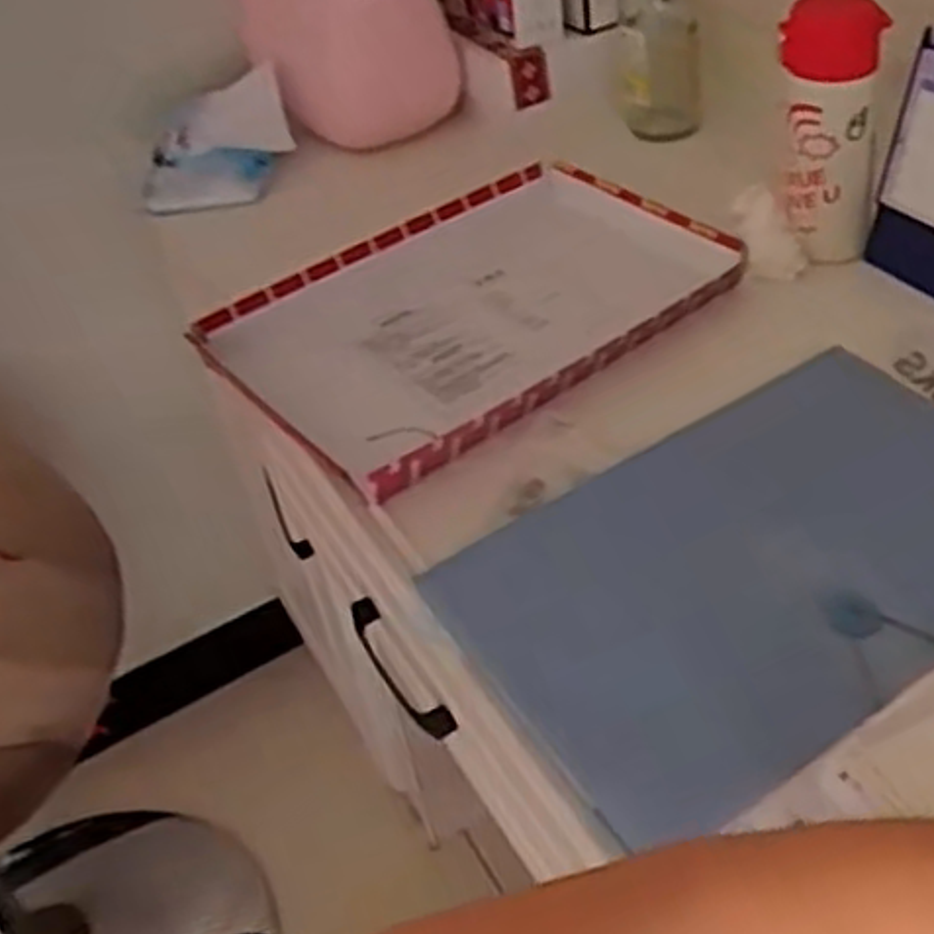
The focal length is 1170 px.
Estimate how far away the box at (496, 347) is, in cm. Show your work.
Endpoints: (188, 336), (743, 255)
True span: about 41.1 cm
Span in pixels = sqrt((743 - 188)^2 + (336 - 255)^2) = 561 px
Depth = focal length * true span / span in pixels = 1170 * 41.1 / 561 = 85.7 cm
